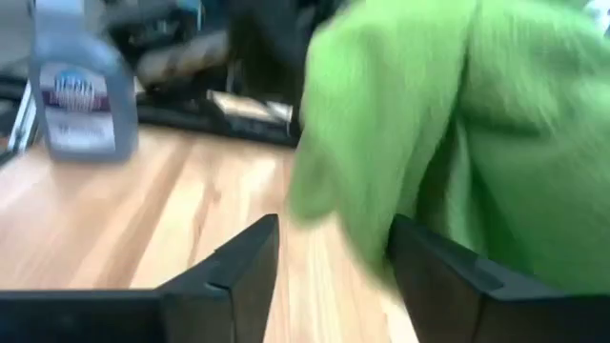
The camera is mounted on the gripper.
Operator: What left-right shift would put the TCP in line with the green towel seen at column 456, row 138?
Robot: right by 37 mm
